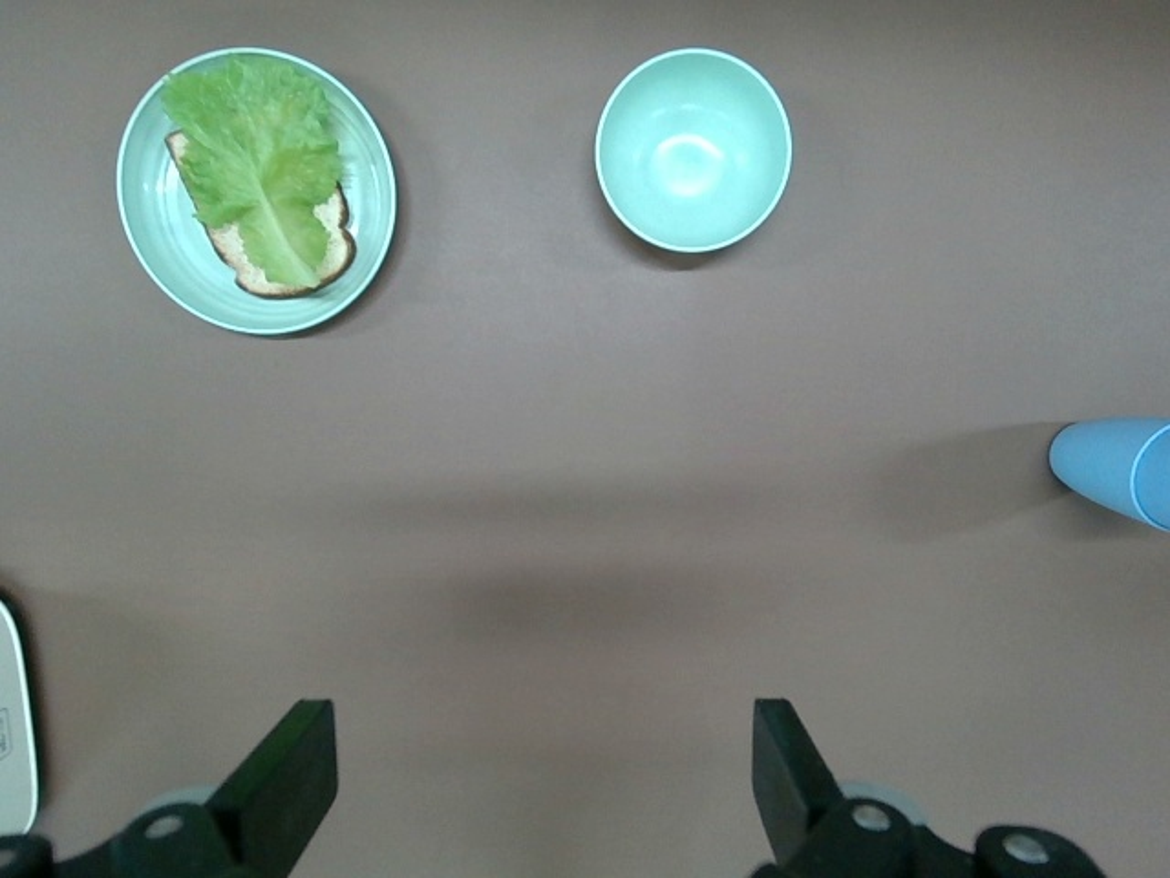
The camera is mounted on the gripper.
<question>If the tissue-holding blue cup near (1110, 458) were nudged toward the picture's centre line, which way would it travel, left or right?</question>
<answer>left</answer>
<question>Pulling the tissue-holding blue cup to centre it in the picture: is the leading edge its right or left side?</question>
<answer>left</answer>
